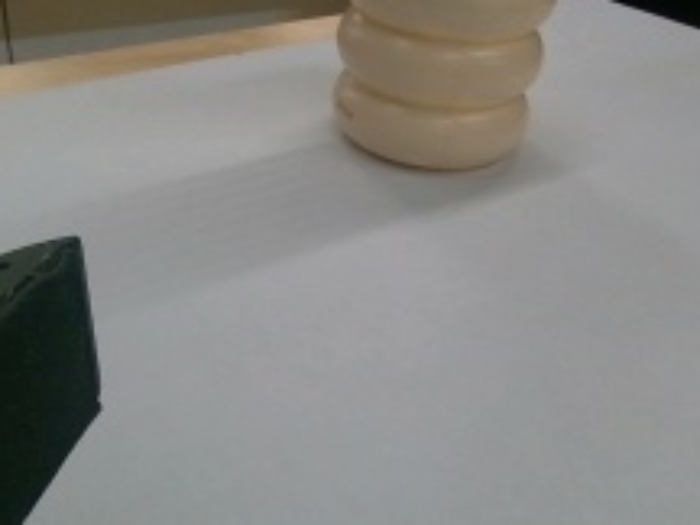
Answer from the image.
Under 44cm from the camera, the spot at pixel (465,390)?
yes
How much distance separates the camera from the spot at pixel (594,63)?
approx. 50.3cm
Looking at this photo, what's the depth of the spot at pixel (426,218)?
approx. 31.3cm
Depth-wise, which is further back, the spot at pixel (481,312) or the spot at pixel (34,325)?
the spot at pixel (481,312)
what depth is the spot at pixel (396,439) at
approx. 20.9cm
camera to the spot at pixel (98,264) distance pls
approx. 27.0cm
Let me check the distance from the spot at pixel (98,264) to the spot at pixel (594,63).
approx. 38.8cm
